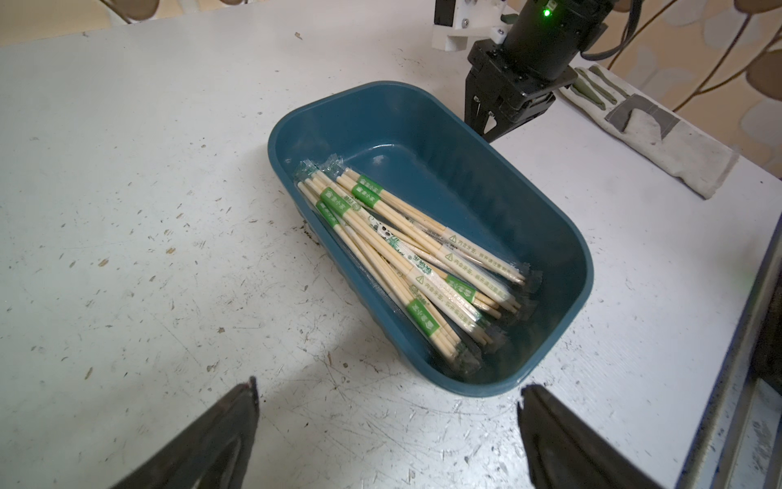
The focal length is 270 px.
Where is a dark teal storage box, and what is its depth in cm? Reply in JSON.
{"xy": [384, 124], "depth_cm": 31.3}
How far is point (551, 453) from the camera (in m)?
0.08
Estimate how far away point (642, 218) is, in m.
0.32
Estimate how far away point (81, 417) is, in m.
0.17
